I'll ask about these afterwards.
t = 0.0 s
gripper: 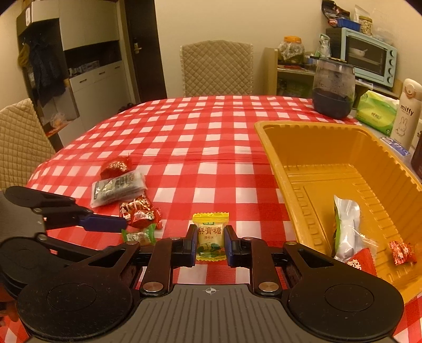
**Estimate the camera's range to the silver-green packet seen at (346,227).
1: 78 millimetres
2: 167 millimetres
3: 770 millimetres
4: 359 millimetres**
2

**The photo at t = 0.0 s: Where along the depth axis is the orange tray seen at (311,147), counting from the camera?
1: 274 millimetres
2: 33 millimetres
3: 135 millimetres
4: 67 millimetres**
1

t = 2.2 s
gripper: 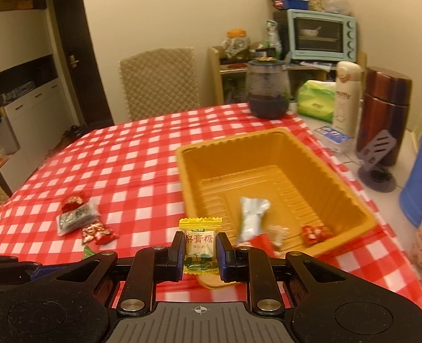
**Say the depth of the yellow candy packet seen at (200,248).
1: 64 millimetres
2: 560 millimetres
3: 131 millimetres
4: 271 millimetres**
3

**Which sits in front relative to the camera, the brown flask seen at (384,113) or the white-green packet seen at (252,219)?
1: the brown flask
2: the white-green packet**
2

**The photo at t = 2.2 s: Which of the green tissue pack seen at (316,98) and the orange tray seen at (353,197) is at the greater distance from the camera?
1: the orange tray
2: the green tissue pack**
2

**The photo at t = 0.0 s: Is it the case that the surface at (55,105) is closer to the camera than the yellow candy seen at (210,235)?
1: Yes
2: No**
2

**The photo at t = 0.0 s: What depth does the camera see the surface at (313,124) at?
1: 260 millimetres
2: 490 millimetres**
1

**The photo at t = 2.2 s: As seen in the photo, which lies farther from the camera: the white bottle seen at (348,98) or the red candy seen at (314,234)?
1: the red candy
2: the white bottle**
2

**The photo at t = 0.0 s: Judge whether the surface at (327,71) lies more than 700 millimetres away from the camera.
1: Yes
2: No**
2

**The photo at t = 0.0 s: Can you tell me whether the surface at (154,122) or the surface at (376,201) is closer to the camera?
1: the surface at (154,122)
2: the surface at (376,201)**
2

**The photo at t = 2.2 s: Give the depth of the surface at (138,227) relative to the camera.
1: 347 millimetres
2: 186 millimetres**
1

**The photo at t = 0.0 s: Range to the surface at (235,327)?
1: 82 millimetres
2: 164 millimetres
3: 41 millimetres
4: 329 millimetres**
3

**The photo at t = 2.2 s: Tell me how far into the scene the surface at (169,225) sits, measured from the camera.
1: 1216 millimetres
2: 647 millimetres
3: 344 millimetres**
3

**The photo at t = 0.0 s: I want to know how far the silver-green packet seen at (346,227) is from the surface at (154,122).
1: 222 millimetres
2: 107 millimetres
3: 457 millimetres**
3

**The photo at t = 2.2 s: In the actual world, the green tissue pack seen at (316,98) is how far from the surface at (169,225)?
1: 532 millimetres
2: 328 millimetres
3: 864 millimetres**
1

